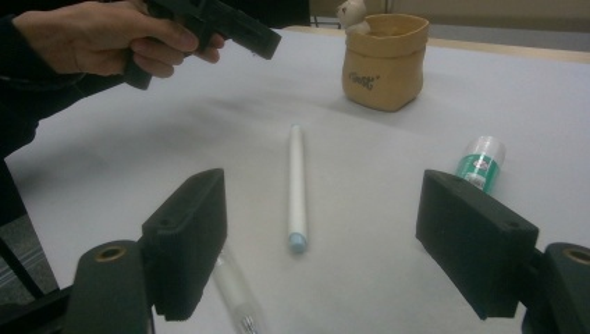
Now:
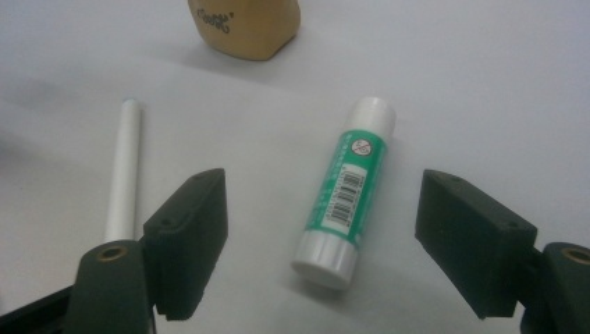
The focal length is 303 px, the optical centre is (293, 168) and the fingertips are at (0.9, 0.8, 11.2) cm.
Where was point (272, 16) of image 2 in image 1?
[405, 80]
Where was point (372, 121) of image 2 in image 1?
[488, 149]
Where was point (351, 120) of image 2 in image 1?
[471, 148]
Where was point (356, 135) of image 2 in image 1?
[476, 157]
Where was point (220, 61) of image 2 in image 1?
[358, 110]
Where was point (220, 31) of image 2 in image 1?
[364, 88]
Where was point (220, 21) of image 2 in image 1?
[367, 81]
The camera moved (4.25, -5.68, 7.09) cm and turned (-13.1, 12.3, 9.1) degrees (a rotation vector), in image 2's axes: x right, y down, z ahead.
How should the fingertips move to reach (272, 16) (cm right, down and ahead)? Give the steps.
In image 1: (405, 80)
Lens distortion: small
Corrected for the turn = (405, 80) rotated by (13.1, -12.3, -9.1) degrees = (322, -8)
Parallax in x = 322 - 272 = 50 px
Pixels from centre = 322 - 293 = 29 px
Depth = (focal length · move right - pixels from centre · move ahead) / parallax = (303 · 4.25 - 29 · 7.09) / 50 = (1287.75 - 205.61) / 50 = 1082.14 / 50 = 21.6 cm
Right of the camera = (x - centre x) · depth / focal length = (272 - 293) · 21.6 / 303 = -1.5 cm
Down from the camera = (y - centre y) · depth / focal length = (16 - 168) · 21.6 / 303 = -10.8 cm
Offset = (right, down, depth) - fingertips = (-1.5, -10.8, 21.6) - (0.9, 0.8, 11.2) = (-2.4, -11.6, 10.4) cm
Between the fingers? no
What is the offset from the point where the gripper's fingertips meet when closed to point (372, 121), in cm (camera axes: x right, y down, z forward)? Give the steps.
In image 1: (488, 149)
Lens distortion: small
Corrected for the turn = (488, 149) rotated by (13.1, -12.3, -9.1) degrees = (403, 58)
Parallax in y = 58 - 121 = -63 px
Pixels from centre = 58 - 168 = -110 px
Depth = (focal length · move down - pixels from centre · move ahead) / parallax = (303 · (-5.68) - (-110) · 7.09) / (-63) = (-1721.04 - (-779.9)) / (-63) = -941.14 / (-63) = 14.9 cm
Right of the camera = (x - centre x) · depth / focal length = (372 - 293) · 14.9 / 303 = 3.9 cm
Down from the camera = (y - centre y) · depth / focal length = (121 - 168) · 14.9 / 303 = -2.3 cm
Offset = (right, down, depth) - fingertips = (3.9, -2.3, 14.9) - (0.9, 0.8, 11.2) = (3.0, -3.1, 3.7) cm
Between the fingers? no
